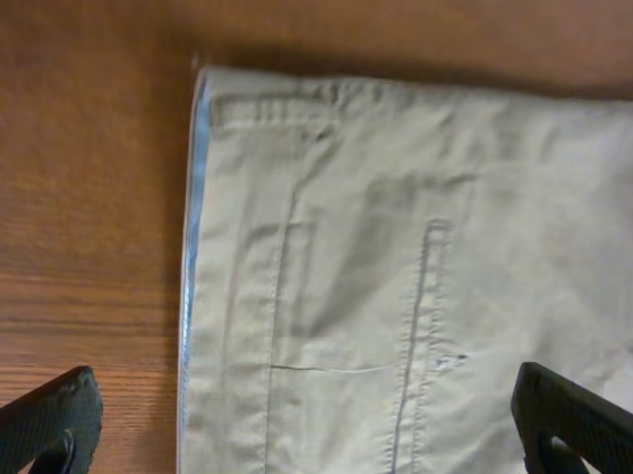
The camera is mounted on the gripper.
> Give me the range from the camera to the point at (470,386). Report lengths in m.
approximately 0.250 m
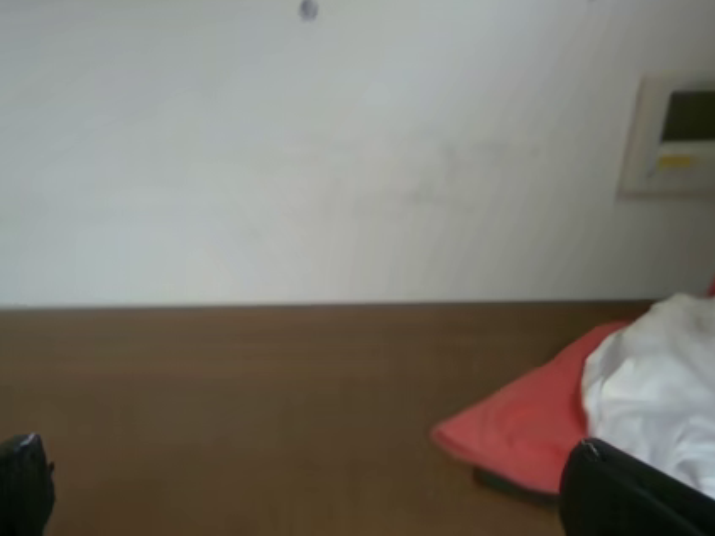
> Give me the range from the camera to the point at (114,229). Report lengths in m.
approximately 0.631 m
